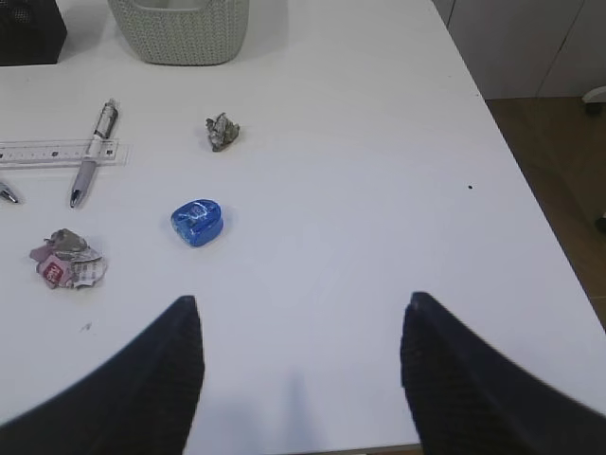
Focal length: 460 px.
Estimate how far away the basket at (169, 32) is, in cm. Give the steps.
Real size ≈ 13.7 cm
Edge pixels: (122, 32), (245, 32)
Apparent size = 245 − 122 = 123 px
Distance from the camera = focal length × real size / apparent size = 460 × 13.7 / 123 = 51.2 cm
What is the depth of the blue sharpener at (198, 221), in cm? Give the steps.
Real size ≈ 3.9 cm
Edge pixels: (179, 233), (219, 209)
Apparent size = √((219 − 179)² + (233 − 209)²) = 47 px
Distance from the camera = focal length × real size / apparent size = 460 × 3.9 / 47 = 38.2 cm
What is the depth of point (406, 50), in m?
0.587
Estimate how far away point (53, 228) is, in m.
0.401
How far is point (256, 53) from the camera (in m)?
0.576
